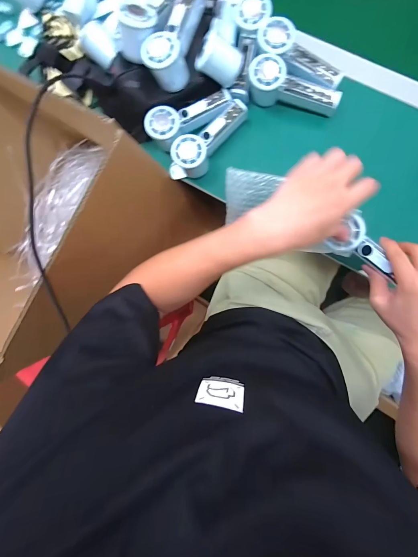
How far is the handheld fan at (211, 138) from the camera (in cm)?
46.0
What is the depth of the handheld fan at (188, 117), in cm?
45.3
